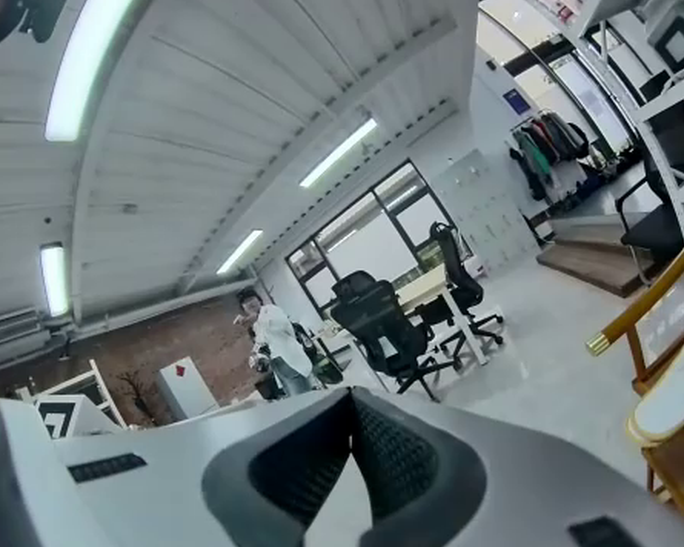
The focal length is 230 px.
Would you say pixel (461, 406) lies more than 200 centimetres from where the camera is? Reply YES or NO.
NO.
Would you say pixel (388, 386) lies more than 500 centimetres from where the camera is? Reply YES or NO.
NO.
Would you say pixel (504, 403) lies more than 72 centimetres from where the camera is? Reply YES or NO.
YES.
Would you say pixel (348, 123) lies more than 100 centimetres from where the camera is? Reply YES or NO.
YES.
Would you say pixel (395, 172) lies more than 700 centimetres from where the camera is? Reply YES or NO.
NO.
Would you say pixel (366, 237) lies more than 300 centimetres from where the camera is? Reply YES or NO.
YES.
